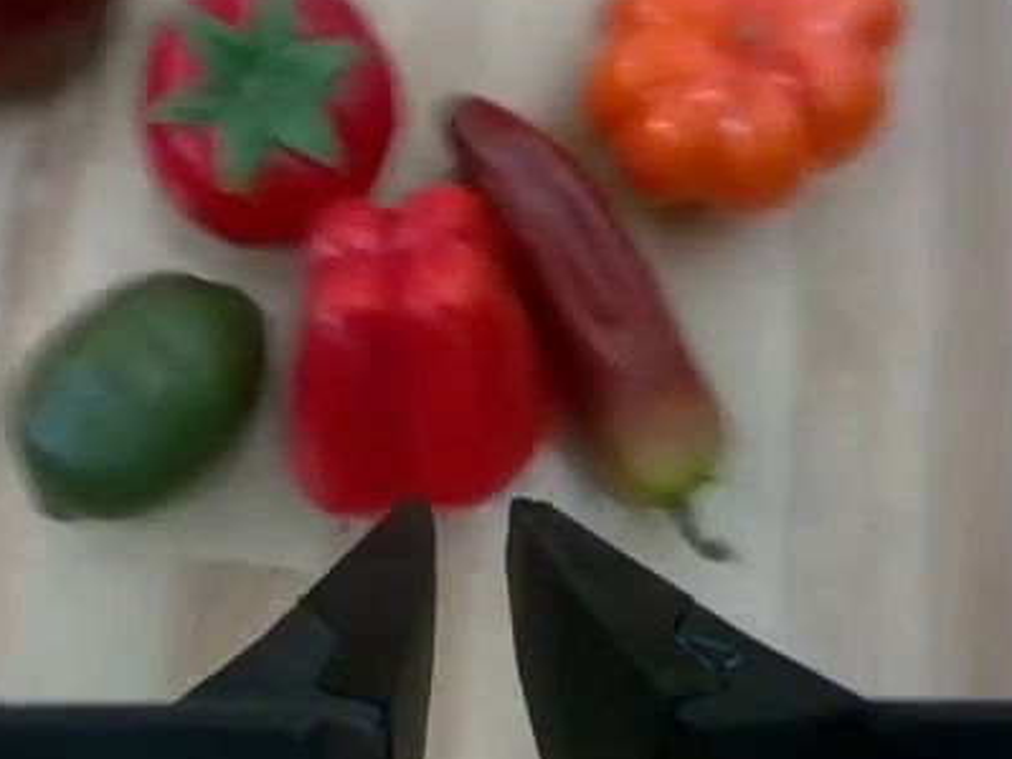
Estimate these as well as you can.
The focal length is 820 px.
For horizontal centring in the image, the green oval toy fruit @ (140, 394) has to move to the right.
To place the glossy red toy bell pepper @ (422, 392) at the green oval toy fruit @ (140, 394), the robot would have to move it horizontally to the left in the image.
